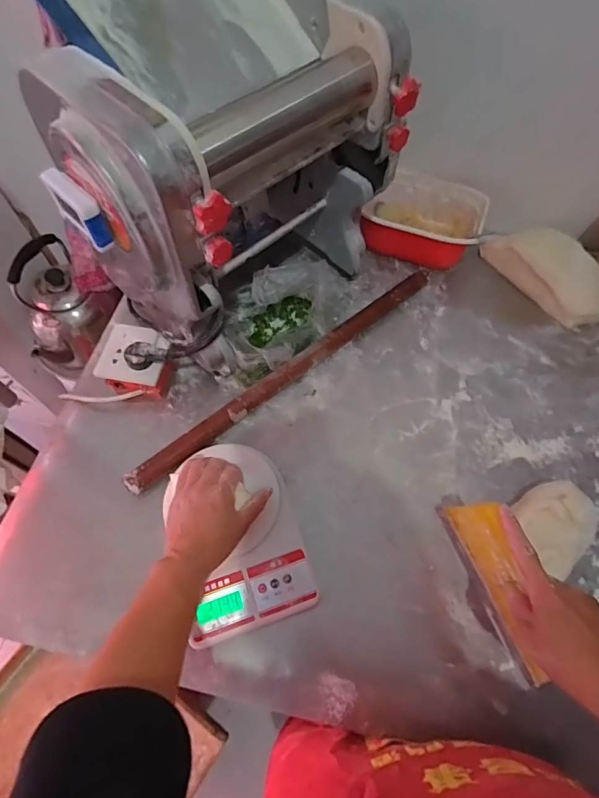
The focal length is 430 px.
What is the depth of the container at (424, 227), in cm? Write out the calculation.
Edge pixels: (362, 207), (481, 236)
Actual span ≈ 21.2 cm
Span in the image = √((481 − 362)² + (236 − 207)²) = 122 px
Distance = focal length × actual span / span in the image = 430 × 21.2 / 122 = 74.7 cm
